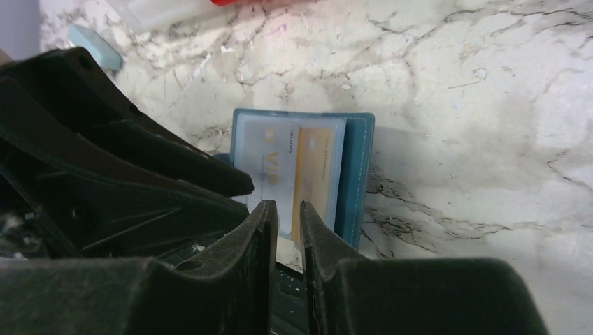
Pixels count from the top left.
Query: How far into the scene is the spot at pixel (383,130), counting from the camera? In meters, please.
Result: 0.203 meters
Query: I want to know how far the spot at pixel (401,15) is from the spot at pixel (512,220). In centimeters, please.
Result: 14.0 centimeters
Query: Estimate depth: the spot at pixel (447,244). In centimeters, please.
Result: 18.5 centimeters
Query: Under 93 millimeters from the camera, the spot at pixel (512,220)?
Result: no
